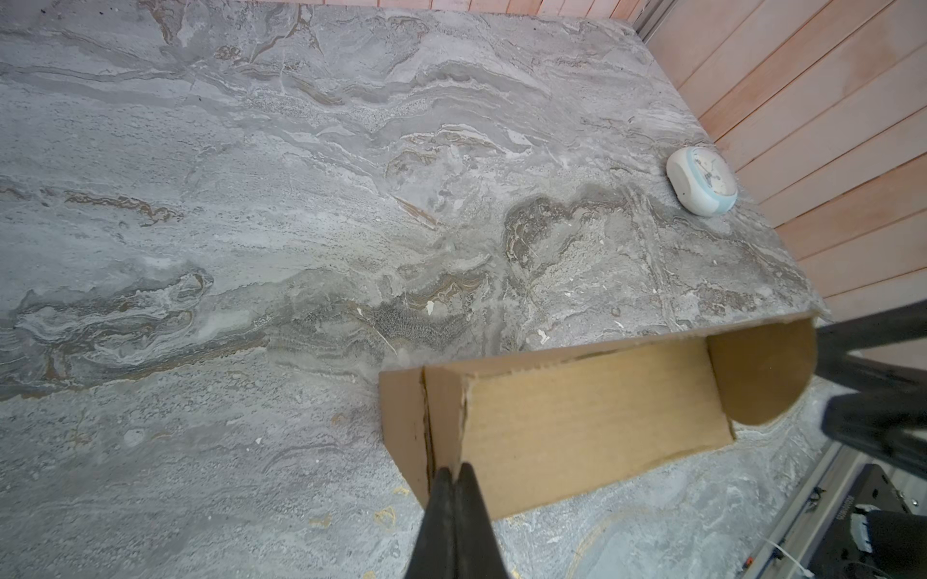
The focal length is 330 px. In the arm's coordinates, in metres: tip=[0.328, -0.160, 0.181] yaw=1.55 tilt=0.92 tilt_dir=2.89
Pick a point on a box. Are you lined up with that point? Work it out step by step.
Box: at (613, 425)
Spot straight below the gripper: (384, 468)
Gap right in the picture ~ 0.075 m
Gap up in the picture ~ 0.019 m
Picture right, in the arm's axes = (cos(yaw), sin(yaw)) = (cos(1.55), sin(1.55)) = (0.021, 1.000)
Picture up, in the arm's axes = (-sin(yaw), cos(yaw)) = (-1.000, 0.021)
Move = gap right * picture right + gap up * picture up = 0.075 * (0.021, 1.000) + 0.019 * (-1.000, 0.021) = (-0.017, 0.075) m
Goal = tip + move = (0.328, -0.160) + (-0.017, 0.075) = (0.311, -0.085) m
Length of the move = sqrt((-0.017)**2 + 0.075**2) = 0.077 m
Lined up (within 0.02 m)? 0.077 >= 0.02, so no
